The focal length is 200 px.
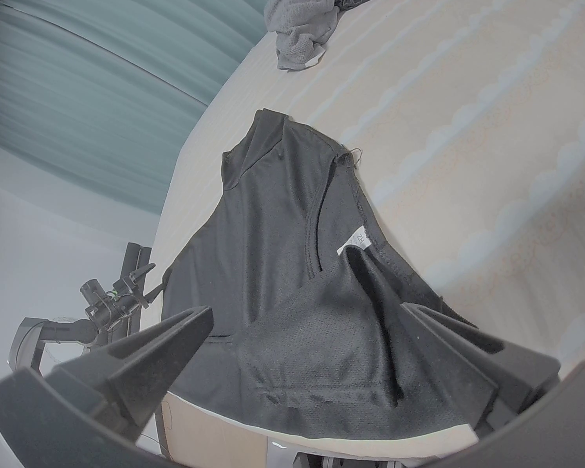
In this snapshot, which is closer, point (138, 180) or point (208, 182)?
point (208, 182)

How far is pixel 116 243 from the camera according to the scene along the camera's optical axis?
1.80 metres

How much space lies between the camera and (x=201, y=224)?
0.43 meters

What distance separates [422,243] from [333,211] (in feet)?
0.26

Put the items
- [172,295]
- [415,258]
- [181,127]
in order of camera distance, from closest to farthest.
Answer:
1. [415,258]
2. [172,295]
3. [181,127]

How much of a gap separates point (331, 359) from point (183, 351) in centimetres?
10.2

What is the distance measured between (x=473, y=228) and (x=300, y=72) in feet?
1.23

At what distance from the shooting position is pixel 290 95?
0.30 m

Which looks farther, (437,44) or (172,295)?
(172,295)

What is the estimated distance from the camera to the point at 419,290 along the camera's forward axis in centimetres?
11.1

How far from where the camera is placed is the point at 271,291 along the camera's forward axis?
0.674 ft

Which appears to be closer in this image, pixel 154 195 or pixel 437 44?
pixel 437 44

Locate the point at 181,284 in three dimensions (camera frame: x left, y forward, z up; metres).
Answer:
(0.250, 0.428, -0.118)

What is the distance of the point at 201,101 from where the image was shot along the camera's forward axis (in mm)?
1316

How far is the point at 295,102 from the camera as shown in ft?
0.93

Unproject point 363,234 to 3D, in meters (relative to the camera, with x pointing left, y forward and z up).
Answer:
(-0.053, 0.146, -0.001)

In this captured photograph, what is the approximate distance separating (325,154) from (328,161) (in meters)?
0.01

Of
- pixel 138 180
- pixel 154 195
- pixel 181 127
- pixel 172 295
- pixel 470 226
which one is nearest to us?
pixel 470 226

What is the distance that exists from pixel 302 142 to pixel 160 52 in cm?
161.1

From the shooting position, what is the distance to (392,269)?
123mm

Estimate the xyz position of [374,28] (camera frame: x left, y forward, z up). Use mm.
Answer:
(-119, 193, 296)

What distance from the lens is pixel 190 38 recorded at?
90.2cm

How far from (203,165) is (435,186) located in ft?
2.06
